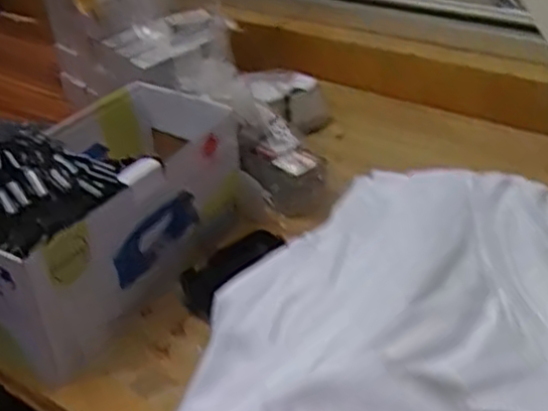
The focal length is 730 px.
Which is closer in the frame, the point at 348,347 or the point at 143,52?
the point at 348,347

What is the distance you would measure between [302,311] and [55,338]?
22.4 centimetres

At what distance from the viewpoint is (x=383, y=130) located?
3.181ft

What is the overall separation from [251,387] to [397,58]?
0.631 metres

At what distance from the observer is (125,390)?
590mm

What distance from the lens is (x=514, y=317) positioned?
0.510 m

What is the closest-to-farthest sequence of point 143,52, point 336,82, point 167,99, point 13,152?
point 13,152 → point 167,99 → point 143,52 → point 336,82

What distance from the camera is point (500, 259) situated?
54.8cm

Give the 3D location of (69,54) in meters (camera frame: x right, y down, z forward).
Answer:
(-0.281, -0.206, 0.989)

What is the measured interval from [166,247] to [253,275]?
14.3cm

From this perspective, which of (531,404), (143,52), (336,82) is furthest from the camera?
(336,82)

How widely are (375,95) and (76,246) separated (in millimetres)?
562

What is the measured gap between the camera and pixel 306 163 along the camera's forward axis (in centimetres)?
76.7

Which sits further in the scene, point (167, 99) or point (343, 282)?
point (167, 99)

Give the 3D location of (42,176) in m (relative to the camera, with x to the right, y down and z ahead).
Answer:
(-0.192, -0.024, 0.599)

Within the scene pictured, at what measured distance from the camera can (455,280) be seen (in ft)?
1.718

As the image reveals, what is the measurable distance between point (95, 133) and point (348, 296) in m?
0.333

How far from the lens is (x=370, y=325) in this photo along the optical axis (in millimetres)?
475

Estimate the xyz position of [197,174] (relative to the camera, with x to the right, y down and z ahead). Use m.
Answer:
(-0.072, -0.029, 0.681)

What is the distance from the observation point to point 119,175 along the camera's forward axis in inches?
23.55

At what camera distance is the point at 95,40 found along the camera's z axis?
2.955 ft

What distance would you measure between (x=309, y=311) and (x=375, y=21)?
65.2cm

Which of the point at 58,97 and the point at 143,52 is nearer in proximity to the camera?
the point at 143,52
